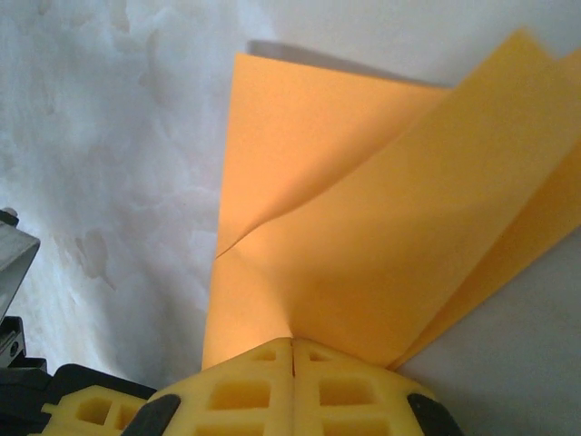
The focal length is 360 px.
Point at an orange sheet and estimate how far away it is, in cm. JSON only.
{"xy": [386, 202], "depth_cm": 6.8}
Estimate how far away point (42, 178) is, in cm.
20.9
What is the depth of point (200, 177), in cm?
10.9
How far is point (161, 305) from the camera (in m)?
0.14
